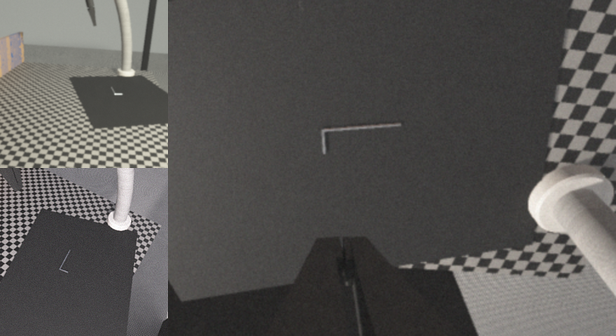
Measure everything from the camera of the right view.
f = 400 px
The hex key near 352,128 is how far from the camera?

The distance from the camera to the hex key near 352,128 comes out to 0.417m.

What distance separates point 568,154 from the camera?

The estimated depth of point 568,154 from the camera is 0.497m.

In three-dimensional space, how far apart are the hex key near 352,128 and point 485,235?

The direct distance between the hex key near 352,128 and point 485,235 works out to 0.244m.

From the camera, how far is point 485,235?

Point 485,235 appears at a camera distance of 0.549m.

